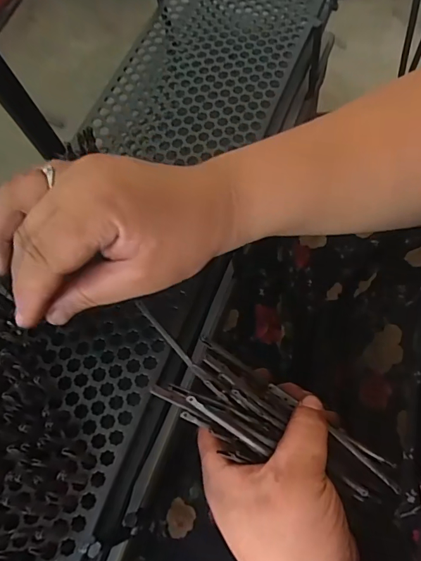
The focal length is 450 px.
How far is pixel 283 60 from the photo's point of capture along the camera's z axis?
1.242 ft

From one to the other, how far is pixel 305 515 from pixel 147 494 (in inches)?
6.12

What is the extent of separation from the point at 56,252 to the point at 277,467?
15.4 cm

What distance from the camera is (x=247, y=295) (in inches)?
17.82

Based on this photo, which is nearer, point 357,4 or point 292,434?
point 292,434

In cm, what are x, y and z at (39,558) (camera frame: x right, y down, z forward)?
(-9.0, 15.0, 25.5)

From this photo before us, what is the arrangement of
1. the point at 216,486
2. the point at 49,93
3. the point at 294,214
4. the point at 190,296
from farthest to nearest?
the point at 49,93 → the point at 190,296 → the point at 294,214 → the point at 216,486

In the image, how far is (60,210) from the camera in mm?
224

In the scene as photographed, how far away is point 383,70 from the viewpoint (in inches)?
46.12

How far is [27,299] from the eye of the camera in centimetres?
23.6

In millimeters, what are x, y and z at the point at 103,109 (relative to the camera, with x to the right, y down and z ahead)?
(-85, -138, 378)

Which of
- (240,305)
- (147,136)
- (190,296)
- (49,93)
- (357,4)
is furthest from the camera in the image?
(357,4)

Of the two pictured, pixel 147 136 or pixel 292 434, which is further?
pixel 147 136

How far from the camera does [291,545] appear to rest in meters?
0.216

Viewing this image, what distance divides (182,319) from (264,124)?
17.4cm

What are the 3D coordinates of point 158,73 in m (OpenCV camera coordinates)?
(-0.041, -0.172, 0.381)

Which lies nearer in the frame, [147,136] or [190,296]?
[190,296]

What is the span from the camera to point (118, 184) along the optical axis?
8.72 inches

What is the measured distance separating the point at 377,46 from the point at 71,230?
1.276 metres

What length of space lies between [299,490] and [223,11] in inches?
15.60

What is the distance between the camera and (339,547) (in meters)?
0.222

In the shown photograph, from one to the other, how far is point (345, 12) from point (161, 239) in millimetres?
1263

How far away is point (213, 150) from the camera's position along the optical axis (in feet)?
1.154
